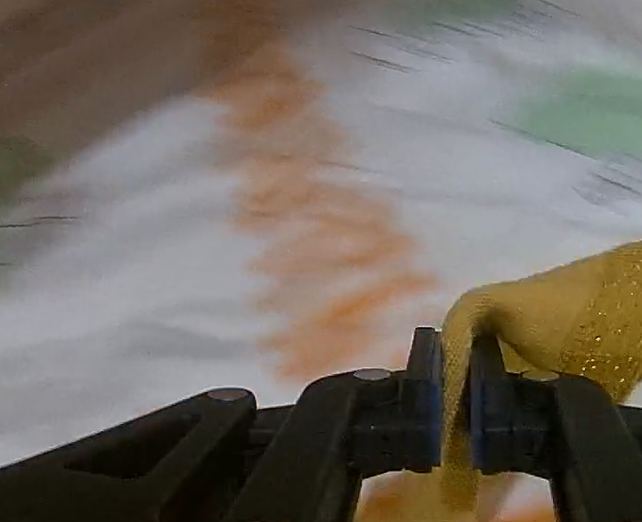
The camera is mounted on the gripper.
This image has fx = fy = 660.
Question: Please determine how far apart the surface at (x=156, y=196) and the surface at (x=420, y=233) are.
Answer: About 25.4 centimeters apart.

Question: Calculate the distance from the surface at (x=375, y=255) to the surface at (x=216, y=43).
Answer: Straight line: 50.0 centimeters.

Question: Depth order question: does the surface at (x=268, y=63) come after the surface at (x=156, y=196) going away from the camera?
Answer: yes

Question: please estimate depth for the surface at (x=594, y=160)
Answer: The surface at (x=594, y=160) sits about 35.3 centimeters away.

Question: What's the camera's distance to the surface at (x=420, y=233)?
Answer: The camera is 37.8 centimeters from the surface at (x=420, y=233).

